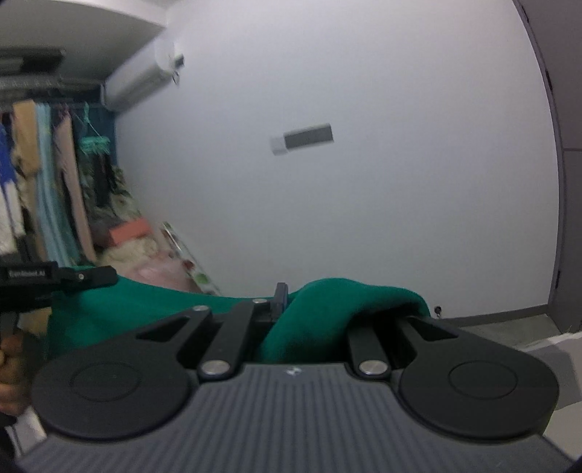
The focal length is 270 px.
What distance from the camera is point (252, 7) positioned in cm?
127.8

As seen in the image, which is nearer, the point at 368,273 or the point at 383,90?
the point at 383,90

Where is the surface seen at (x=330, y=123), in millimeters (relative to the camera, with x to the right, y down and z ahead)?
(180, -530, 1350)

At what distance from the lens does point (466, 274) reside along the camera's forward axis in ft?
4.199

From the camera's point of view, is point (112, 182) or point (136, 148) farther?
point (136, 148)

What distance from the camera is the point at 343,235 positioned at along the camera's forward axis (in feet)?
4.850

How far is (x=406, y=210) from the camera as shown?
1.328 metres

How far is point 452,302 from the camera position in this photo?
1.343m

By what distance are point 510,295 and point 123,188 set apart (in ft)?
9.371

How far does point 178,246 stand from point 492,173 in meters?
2.026

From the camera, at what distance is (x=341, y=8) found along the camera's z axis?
1.136 meters

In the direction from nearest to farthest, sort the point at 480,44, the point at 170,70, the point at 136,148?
the point at 480,44 → the point at 170,70 → the point at 136,148

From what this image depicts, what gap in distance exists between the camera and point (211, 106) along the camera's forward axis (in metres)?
1.548

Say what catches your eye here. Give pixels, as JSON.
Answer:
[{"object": "garment", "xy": [320, 309]}]

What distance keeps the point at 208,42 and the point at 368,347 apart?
1935 millimetres

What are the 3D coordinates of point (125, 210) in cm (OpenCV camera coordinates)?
(-132.8, -11.6, 182.7)

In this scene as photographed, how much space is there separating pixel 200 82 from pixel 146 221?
112.2cm

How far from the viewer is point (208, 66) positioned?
1.479 metres
